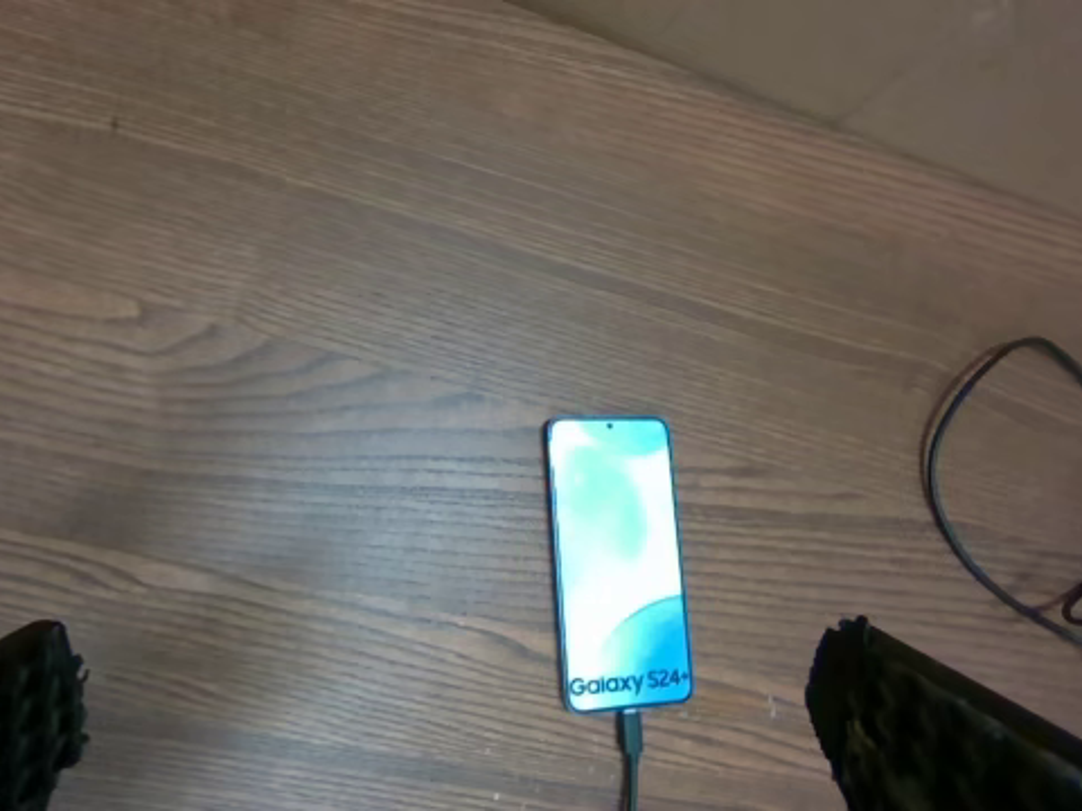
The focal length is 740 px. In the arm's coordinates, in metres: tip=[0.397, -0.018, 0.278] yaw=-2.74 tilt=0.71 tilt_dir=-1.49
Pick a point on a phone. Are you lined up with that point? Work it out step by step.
Phone: at (607, 451)
Going straight down, the gripper lands at: (278, 588)
Gap right in the image ≈ 0.178 m
Gap up in the image ≈ 0.076 m
Image right, in the arm's axes = (cos(yaw), sin(yaw)) = (cos(-2.74), sin(-2.74)) = (-0.920, -0.391)
Image up, in the arm's axes = (-sin(yaw), cos(yaw)) = (0.391, -0.920)
Move = gap right · image right + gap up · image up = 0.178 · (-0.920, -0.391) + 0.076 · (0.391, -0.920) = (-0.134, -0.140) m
Target = tip + move = (0.397, -0.018) + (-0.134, -0.140) = (0.263, -0.158) m
Distance to move = √((-0.134)² + (-0.140)²) = 0.194 m
Lined up (within 0.02 m)? 0.194 ≥ 0.02, so no
